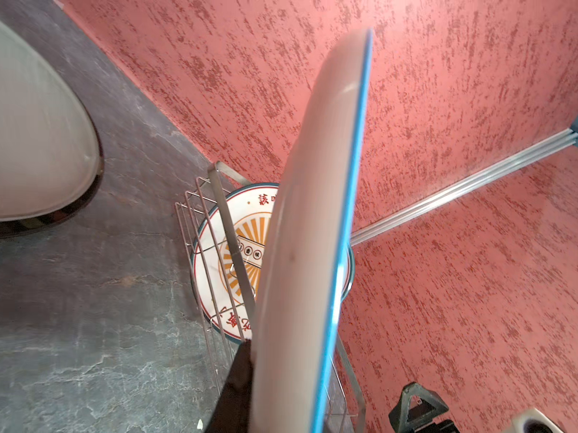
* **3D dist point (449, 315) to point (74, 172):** 94 cm
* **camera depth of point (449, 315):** 78 cm
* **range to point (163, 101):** 48 cm
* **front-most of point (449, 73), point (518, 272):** point (449, 73)
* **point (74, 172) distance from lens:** 22 cm
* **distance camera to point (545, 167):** 86 cm
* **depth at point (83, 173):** 22 cm
